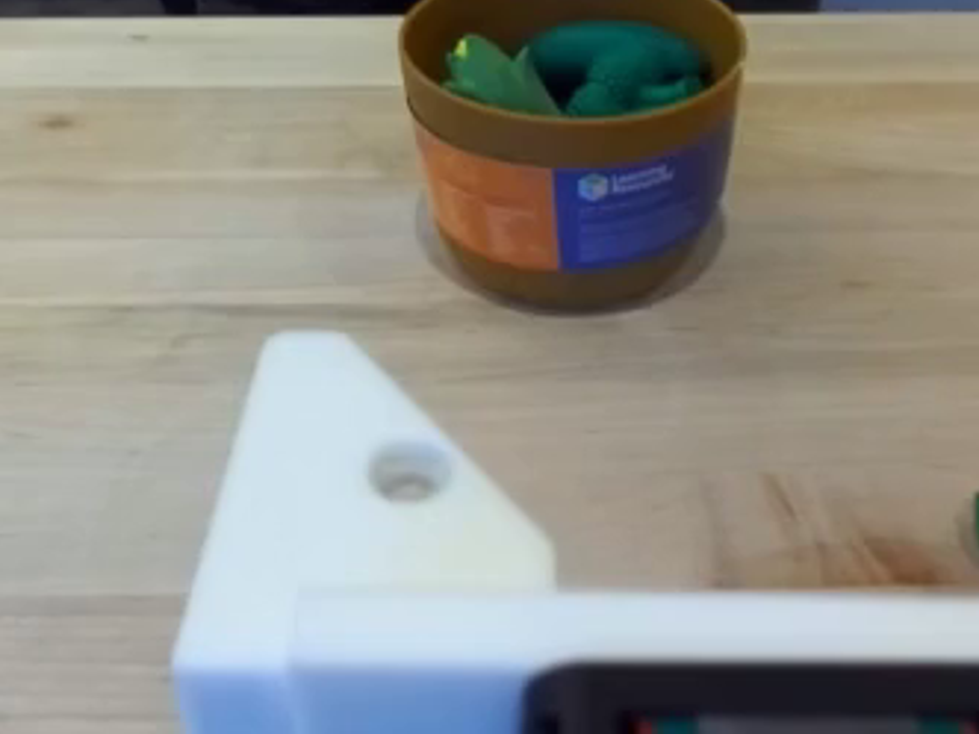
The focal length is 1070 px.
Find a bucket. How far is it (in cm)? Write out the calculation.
Pixel: (573, 201)
Endpoints: (417, 137), (729, 137)
Size in pixels = 729 - 417 = 312 px
Physical size ≈ 12.0 cm
Distance = focal length * physical size / size in pixels = 1070 * 12.0 / 312 = 41.2 cm
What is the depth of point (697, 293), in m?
0.45
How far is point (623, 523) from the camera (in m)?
0.35
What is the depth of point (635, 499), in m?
0.36
